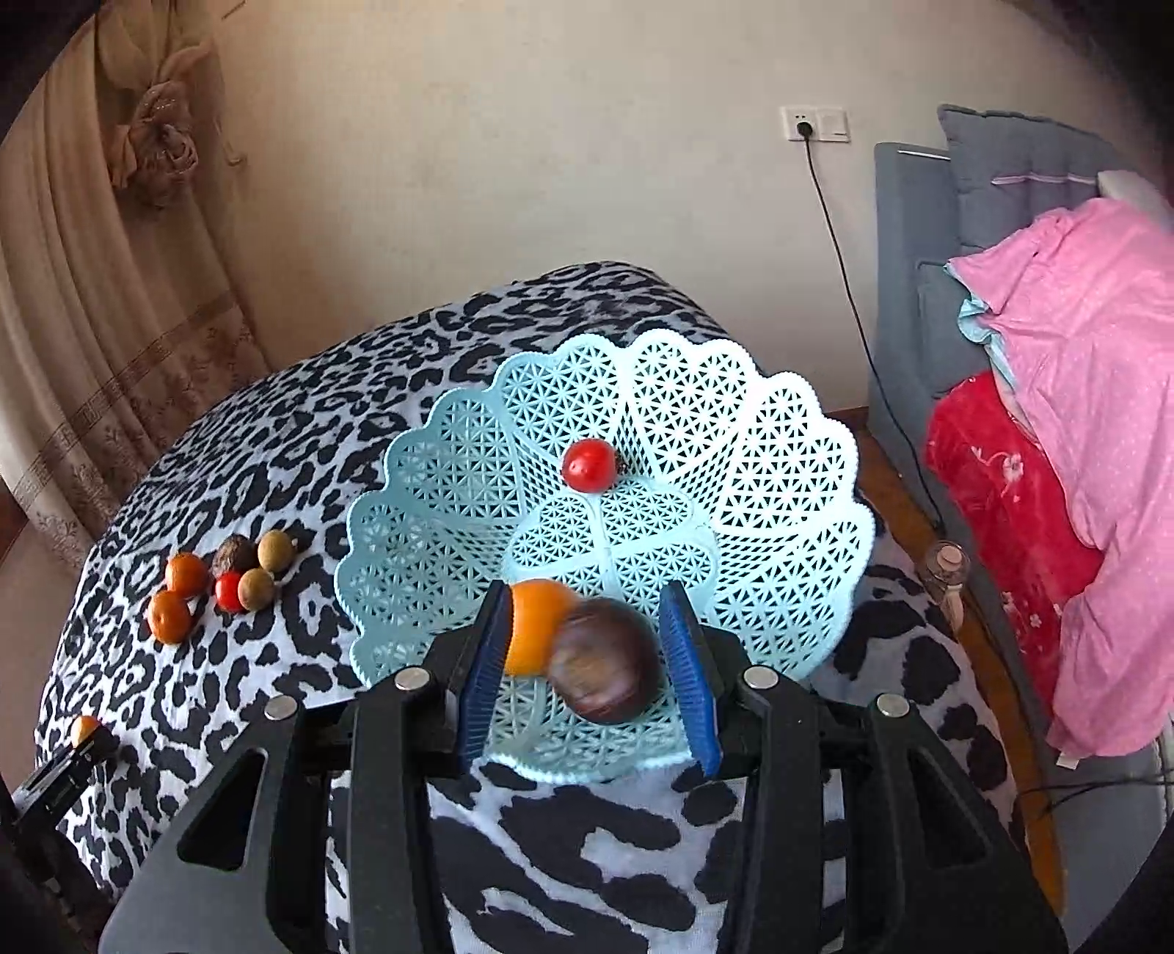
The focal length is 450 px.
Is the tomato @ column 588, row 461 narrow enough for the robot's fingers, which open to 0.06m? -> yes
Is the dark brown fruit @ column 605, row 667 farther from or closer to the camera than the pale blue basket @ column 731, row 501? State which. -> closer
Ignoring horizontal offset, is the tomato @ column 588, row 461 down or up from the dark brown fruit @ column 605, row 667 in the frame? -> up
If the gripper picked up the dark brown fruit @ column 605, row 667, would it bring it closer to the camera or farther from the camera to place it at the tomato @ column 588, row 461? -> farther
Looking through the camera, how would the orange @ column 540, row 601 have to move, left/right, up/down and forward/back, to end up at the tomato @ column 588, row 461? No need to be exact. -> right by 0.02m; up by 0.05m; forward by 0.07m
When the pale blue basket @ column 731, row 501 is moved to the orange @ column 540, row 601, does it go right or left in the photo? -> left
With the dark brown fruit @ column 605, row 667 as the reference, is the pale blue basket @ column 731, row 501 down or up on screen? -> up
